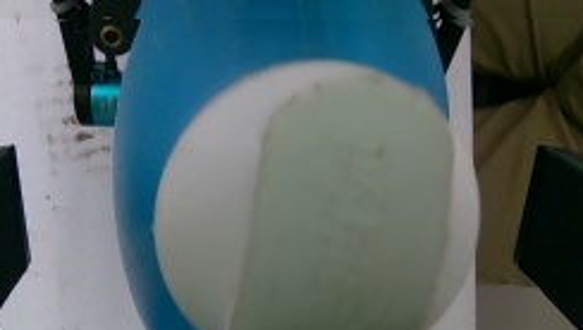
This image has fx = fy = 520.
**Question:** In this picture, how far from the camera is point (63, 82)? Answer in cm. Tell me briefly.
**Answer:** The z-distance from the camera to point (63, 82) is 30.4 centimetres.

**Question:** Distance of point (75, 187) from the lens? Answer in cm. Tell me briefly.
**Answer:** The estimated depth of point (75, 187) from the camera is 31.0 centimetres.

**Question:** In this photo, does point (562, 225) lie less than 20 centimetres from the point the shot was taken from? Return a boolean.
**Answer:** true

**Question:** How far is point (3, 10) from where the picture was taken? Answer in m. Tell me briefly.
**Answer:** From the viewpoint of this photo, point (3, 10) is 0.297 metres away.

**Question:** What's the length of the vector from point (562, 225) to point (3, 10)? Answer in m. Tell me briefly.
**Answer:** A straight line from point (562, 225) to point (3, 10) would be 0.318 metres long.

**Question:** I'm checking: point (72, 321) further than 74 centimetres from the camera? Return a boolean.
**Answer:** false

